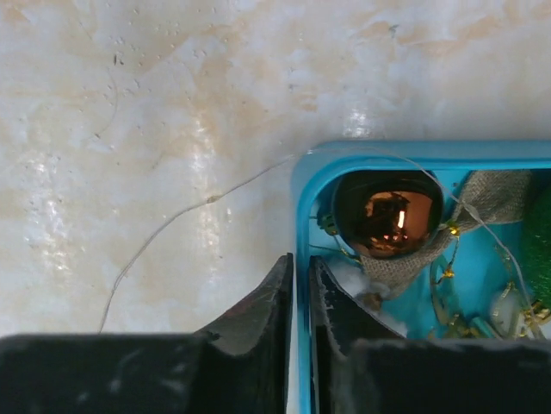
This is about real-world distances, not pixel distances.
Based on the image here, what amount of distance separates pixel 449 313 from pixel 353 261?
0.07 metres

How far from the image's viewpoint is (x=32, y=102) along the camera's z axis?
0.560ft

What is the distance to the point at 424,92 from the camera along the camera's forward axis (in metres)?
0.17

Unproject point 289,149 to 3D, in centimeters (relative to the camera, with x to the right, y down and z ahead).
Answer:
(0.7, -2.7, 17.7)

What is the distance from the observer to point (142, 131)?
0.17 m

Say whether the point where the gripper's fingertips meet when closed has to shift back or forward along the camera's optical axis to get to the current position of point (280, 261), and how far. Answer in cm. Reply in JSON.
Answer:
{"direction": "back", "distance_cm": 1.9}

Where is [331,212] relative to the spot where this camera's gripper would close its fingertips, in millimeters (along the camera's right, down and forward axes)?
(13, -19, 5)

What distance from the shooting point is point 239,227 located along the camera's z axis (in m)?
0.19

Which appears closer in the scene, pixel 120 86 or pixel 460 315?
pixel 120 86

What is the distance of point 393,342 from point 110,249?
0.589ft

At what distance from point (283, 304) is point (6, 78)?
158 millimetres

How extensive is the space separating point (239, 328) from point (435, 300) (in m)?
0.15

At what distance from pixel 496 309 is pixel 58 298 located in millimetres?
226

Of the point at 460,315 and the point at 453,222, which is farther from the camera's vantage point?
the point at 460,315

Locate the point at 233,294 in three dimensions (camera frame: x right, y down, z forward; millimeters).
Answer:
(-21, 45, 196)

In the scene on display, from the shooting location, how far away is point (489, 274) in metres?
0.19

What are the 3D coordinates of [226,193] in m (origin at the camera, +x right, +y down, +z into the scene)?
(-0.023, -0.006, 0.182)

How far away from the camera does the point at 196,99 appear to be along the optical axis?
17.1cm

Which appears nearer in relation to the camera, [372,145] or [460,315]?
[372,145]

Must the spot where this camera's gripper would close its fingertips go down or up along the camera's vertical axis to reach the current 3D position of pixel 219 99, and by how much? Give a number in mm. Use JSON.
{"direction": "up", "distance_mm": 70}

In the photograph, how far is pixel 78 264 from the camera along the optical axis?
0.623ft

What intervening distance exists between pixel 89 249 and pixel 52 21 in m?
0.10

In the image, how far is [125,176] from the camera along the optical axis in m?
0.18

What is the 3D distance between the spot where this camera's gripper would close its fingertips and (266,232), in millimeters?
42

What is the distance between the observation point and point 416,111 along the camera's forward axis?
17.3 centimetres
